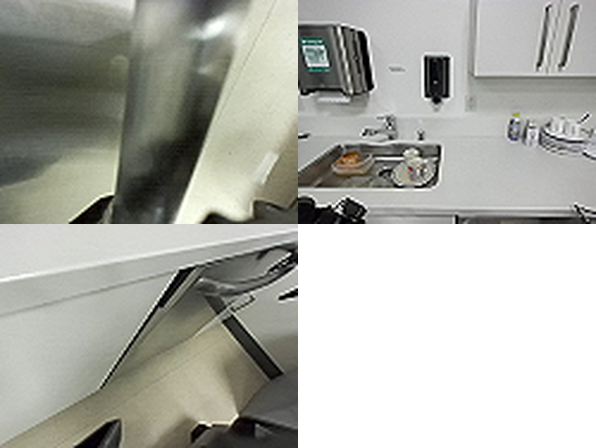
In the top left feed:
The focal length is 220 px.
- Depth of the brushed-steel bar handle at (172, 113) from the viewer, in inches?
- 3.0 in
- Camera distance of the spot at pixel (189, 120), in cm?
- 7.9 cm
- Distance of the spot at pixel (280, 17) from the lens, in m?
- 0.642 m
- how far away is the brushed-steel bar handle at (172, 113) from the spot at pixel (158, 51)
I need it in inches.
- 0.9 in
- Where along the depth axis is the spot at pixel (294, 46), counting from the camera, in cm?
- 65.4 cm
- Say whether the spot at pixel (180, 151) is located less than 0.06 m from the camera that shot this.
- no
